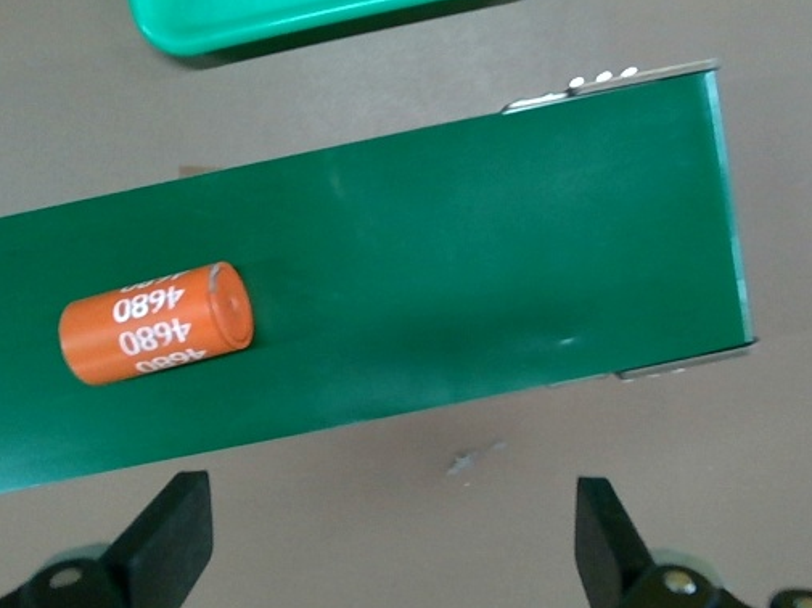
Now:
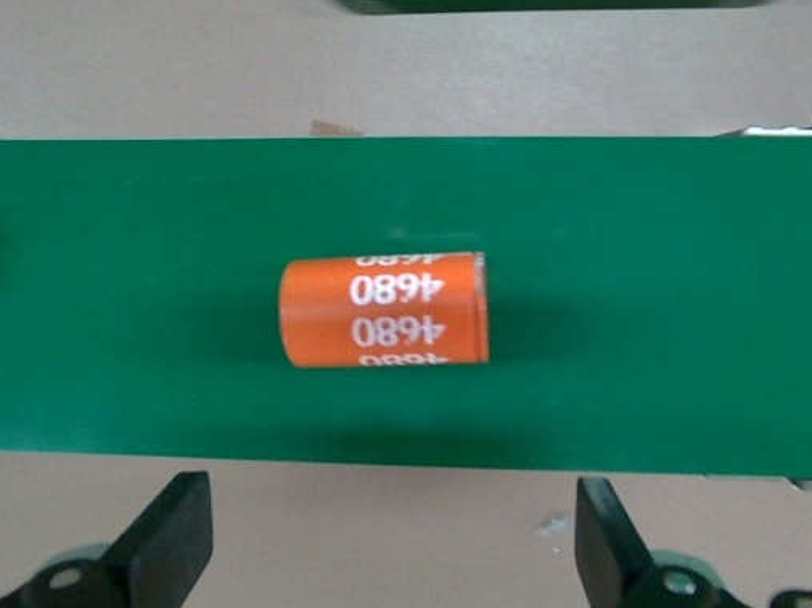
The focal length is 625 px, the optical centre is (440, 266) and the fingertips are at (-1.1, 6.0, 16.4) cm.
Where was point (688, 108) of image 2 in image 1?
[487, 93]
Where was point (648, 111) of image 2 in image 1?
[455, 102]
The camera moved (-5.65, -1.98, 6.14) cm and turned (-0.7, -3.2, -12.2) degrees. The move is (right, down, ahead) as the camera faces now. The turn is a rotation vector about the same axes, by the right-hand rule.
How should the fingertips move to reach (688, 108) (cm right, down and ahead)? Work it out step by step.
Match in image 1: (487, 93)
Lens distortion: small
Corrected for the turn = (487, 93) rotated by (0.7, 3.2, 12.2) degrees = (559, 101)
Shift in x = 559 − 688 = -129 px
Pixels from centre = 559 − 440 = 119 px
Depth = (focal length × move right − pixels from centre × move ahead) ÷ shift = (625 × (-5.65) − 119 × 6.14) ÷ (-129) = (-3531.25 − 730.66) ÷ (-129) = -4261.91 ÷ (-129) = 33.0 cm
Right of the camera ≈ 13.3 cm
Down from the camera ≈ -8.4 cm
Offset = (right, down, depth) − fingertips = (13.3, -8.4, 33.0) − (-1.1, 6.0, 16.4) = (14.4, -14.4, 16.6) cm
Between the fingers? no
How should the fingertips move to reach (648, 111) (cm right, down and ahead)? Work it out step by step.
Match in image 1: (455, 102)
Lens distortion: small
Corrected for the turn = (455, 102) rotated by (0.7, 3.2, 12.2) degrees = (525, 104)
Shift in x = 525 − 648 = -123 px
Pixels from centre = 525 − 440 = 85 px
Depth = (focal length × move right − pixels from centre × move ahead) ÷ shift = (625 × (-5.65) − 85 × 6.14) ÷ (-123) = (-3531.25 − 521.9) ÷ (-123) = -4053.15 ÷ (-123) = 33.0 cm
Right of the camera ≈ 11.1 cm
Down from the camera ≈ -8.2 cm
Offset = (right, down, depth) − fingertips = (11.1, -8.2, 33.0) − (-1.1, 6.0, 16.4) = (12.2, -14.2, 16.6) cm
Between the fingers? no
